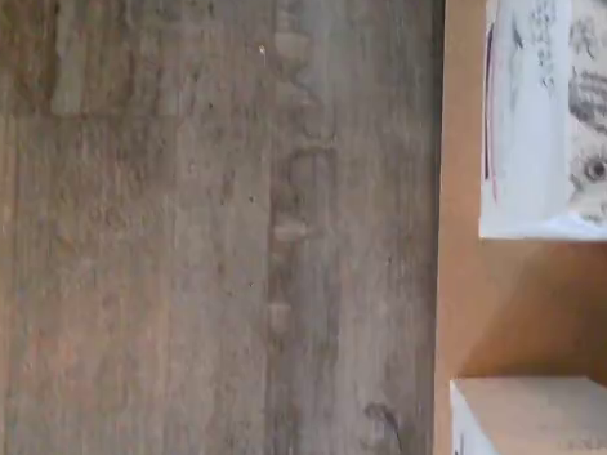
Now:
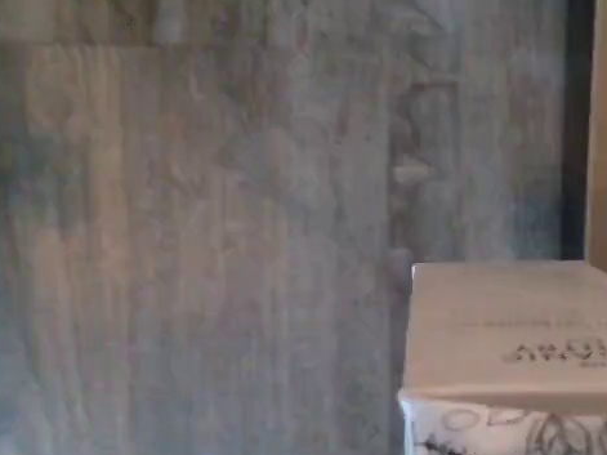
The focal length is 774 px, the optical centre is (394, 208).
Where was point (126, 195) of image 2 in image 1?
[15, 253]
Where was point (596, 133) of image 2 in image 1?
[444, 182]
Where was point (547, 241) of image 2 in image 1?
[419, 297]
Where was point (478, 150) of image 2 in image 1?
[354, 211]
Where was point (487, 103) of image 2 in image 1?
[362, 168]
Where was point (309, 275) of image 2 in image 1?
[190, 331]
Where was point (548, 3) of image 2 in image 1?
[415, 81]
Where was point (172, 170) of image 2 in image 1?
[60, 229]
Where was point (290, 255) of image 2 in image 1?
[172, 312]
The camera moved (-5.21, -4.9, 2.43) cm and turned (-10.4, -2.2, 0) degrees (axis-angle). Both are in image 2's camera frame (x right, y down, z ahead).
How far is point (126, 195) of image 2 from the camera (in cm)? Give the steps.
Same point in image 1: (15, 253)
Lens distortion: small
Corrected for the turn = (15, 253) rotated by (10.4, 2.2, 0) degrees = (49, 112)
Disparity in y = 112 - 195 = -83 px
Pixels from centre = 112 - 208 = -96 px
Depth = (focal length * move down - pixels from centre * move ahead) / disparity = (774 * (-4.9) - (-96) * 2.43) / (-83) = (-3792.6 - (-233.28)) / (-83) = -3559.32 / (-83) = 42.9 cm
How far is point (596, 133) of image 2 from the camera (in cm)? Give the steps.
Same point in image 1: (444, 182)
Lens distortion: small
Corrected for the turn = (444, 182) rotated by (10.4, 2.2, 0) degrees = (476, 39)
Disparity in x = 476 - 596 = -120 px
Pixels from centre = 476 - 394 = 82 px
Depth = (focal length * move right - pixels from centre * move ahead) / disparity = (774 * (-5.21) - 82 * 2.43) / (-120) = (-4032.54 - 199.26) / (-120) = -4231.8 / (-120) = 35.3 cm
